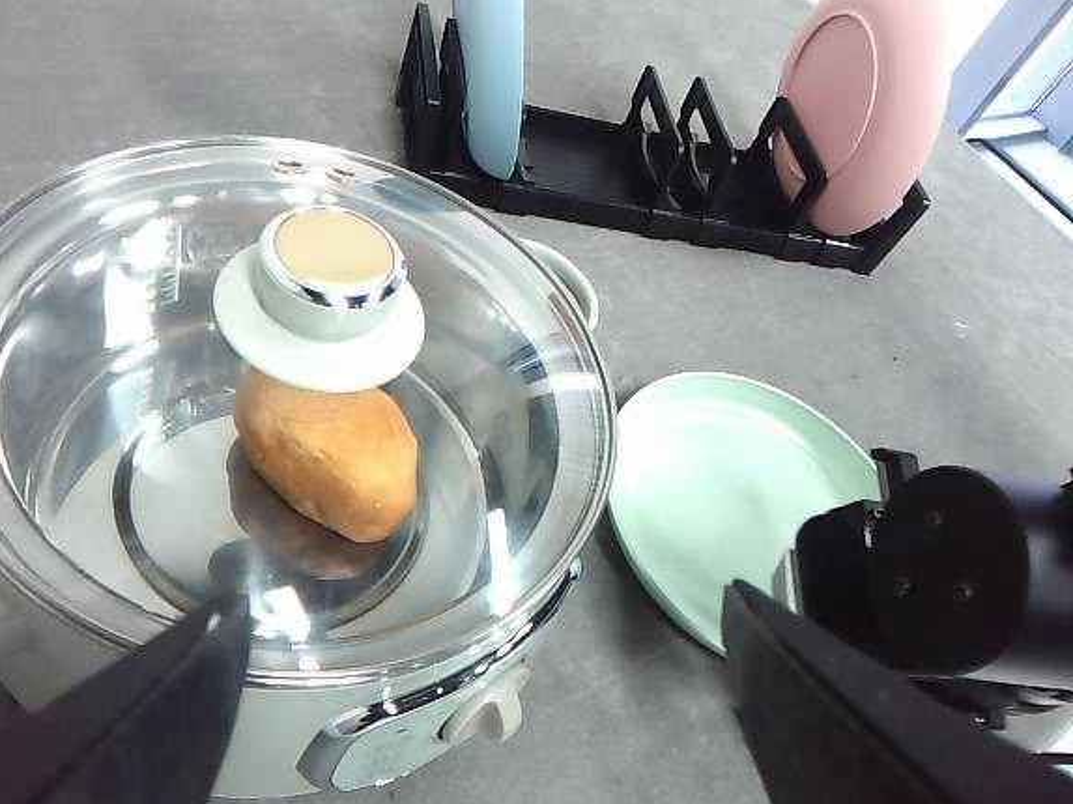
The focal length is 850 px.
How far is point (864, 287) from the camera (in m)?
0.720
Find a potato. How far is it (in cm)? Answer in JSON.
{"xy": [335, 455], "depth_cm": 33.9}
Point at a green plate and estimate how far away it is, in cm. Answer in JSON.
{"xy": [726, 460], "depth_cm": 55.0}
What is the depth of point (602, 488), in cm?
32.2
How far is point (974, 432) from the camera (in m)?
0.644
